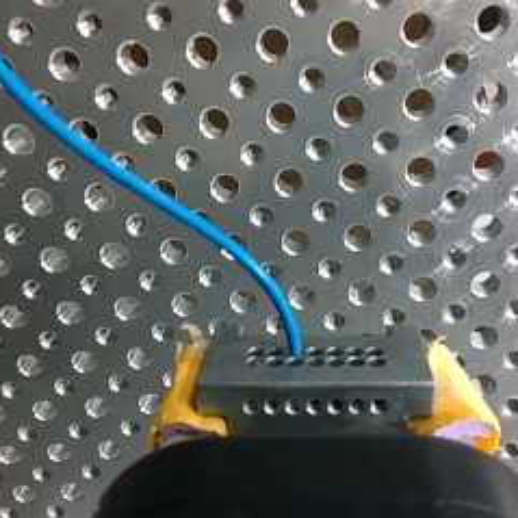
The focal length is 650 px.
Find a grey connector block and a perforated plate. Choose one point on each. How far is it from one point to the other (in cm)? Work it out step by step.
Grey connector block: at (350, 389), depth ≈ 11.0 cm
Perforated plate: at (475, 161), depth ≈ 20.0 cm
Difference across the image ≈ 7.0 cm
Depth difference = 20.0 - 11.0 = 9.0 cm
Distance = sqrt(difference across the image^2 + depth difference^2) = sqrt(7.0^2 + 9.0^2) = 11.4 cm
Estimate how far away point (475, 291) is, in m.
0.217
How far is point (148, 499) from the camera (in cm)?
7.8
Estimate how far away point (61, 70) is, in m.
0.192
